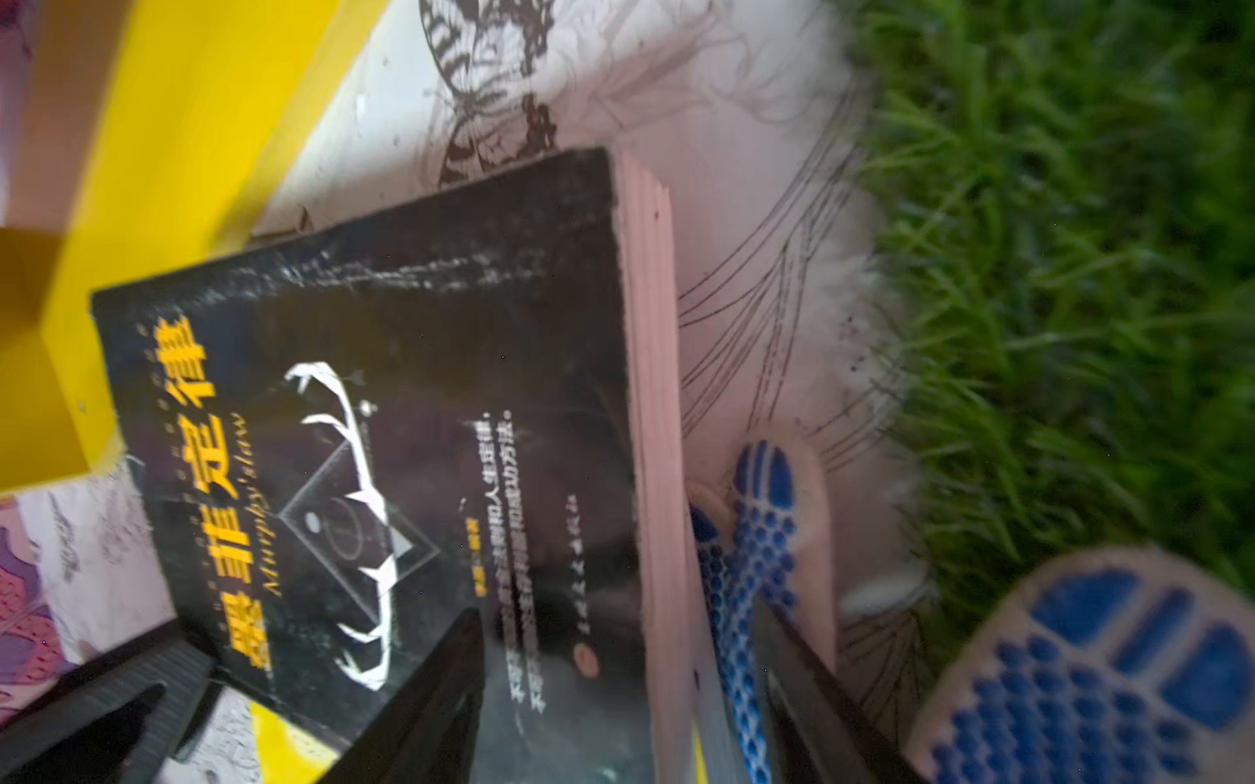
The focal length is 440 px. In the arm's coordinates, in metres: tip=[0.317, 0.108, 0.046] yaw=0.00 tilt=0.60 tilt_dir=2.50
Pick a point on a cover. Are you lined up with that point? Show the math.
Cover: at (368, 385)
Going straight down, the gripper lands at: (611, 634)
Offset right in the image ≈ -0.062 m
Offset up in the image ≈ 0.048 m
Image right, in the arm's axes = (cos(yaw), sin(yaw)) = (cos(0.00), sin(0.00)) = (1.000, 0.000)
Image up, in the arm's axes = (-sin(yaw), cos(yaw)) = (0.000, 1.000)
Move = offset right × image right + offset up × image up = -0.062 × (1.000, 0.000) + 0.048 × (0.000, 1.000) = (-0.062, 0.048) m
Target = tip + move = (0.317, 0.108) + (-0.062, 0.048) = (0.255, 0.156) m
Length of the move = √((-0.062)² + 0.048²) = 0.078 m
Lined up (within 0.02 m)? 0.078 ≥ 0.02, so no
